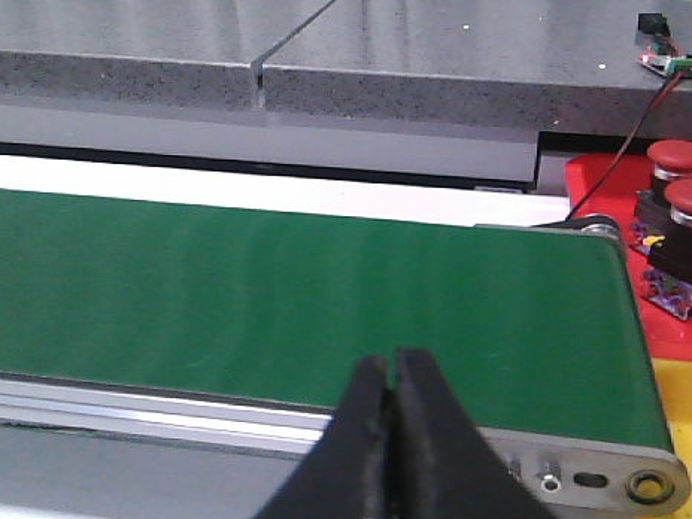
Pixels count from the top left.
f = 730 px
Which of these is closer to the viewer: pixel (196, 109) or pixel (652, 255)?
Pixel (652, 255) is closer to the camera.
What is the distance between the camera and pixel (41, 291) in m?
Close to 0.347 m.
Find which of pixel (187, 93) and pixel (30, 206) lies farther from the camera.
The more distant is pixel (187, 93).
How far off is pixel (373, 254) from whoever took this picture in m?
The depth is 0.368 m.
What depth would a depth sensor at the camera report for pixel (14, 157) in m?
Close to 0.667 m.
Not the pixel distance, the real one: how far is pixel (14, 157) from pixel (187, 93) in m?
Around 0.186 m.
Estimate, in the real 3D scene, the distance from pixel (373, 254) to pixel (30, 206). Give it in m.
~0.198 m
